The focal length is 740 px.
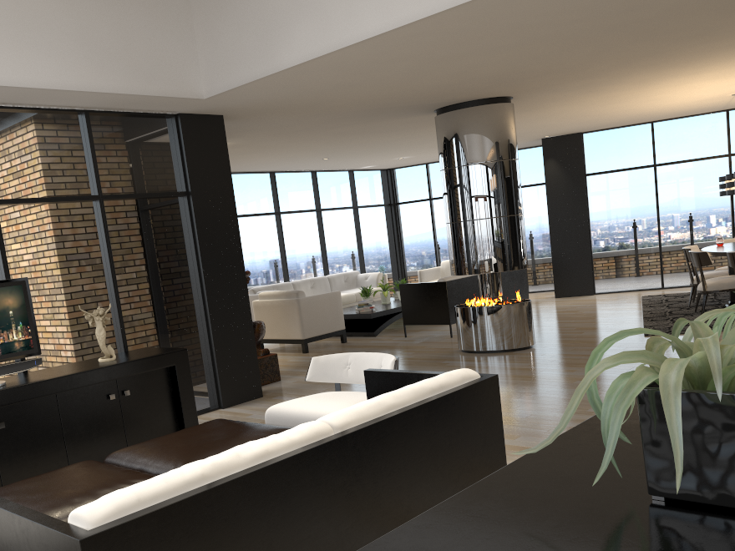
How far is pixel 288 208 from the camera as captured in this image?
13.1 m

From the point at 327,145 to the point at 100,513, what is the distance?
8.63 meters

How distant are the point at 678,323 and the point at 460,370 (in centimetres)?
233

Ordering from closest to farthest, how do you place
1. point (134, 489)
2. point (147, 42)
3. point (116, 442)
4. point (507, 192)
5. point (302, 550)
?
point (134, 489) < point (302, 550) < point (116, 442) < point (147, 42) < point (507, 192)

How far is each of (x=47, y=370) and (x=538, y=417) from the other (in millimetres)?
3678

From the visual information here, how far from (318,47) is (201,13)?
140 cm

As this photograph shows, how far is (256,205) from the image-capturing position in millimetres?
12559

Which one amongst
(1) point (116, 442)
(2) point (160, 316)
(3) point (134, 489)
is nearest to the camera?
(3) point (134, 489)

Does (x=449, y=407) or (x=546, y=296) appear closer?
(x=449, y=407)

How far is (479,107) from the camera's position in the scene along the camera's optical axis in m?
7.99

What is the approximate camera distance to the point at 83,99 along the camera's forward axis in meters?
5.79

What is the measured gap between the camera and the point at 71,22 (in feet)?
18.0

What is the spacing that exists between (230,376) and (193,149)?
6.98 feet

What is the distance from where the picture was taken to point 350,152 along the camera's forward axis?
37.4ft

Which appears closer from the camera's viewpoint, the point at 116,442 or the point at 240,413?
the point at 116,442

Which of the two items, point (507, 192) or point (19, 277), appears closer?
point (19, 277)

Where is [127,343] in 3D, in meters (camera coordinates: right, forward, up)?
(-2.07, 6.33, -0.59)

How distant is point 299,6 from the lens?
5.43 meters

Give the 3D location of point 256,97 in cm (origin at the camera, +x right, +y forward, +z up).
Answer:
(-95, 649, 152)

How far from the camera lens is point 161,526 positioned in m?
2.06

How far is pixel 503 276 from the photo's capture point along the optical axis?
35.0ft

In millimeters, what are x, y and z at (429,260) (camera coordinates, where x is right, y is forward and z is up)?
(1256, 14961, 287)

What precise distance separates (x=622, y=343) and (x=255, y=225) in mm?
6751
